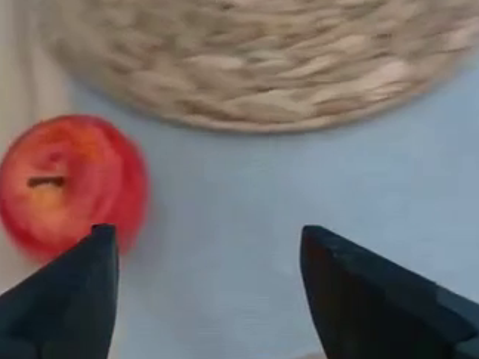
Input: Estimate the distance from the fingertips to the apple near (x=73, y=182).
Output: Estimated at 13.7 cm.
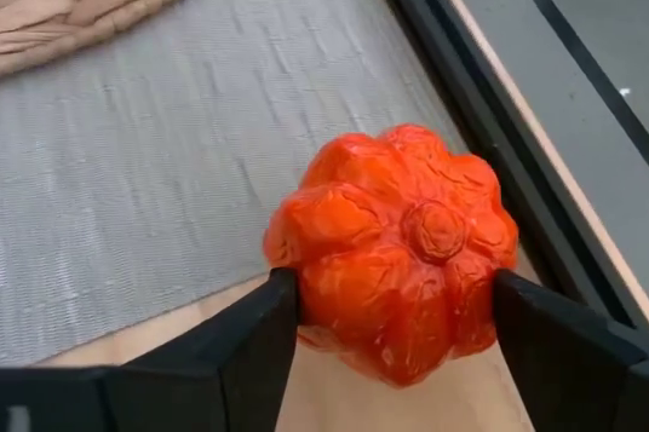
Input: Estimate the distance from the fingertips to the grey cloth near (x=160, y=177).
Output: Estimated at 11.5 cm.
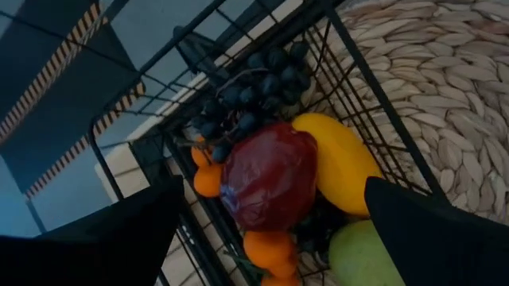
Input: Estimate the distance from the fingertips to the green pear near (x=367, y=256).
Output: Estimated at 11.7 cm.
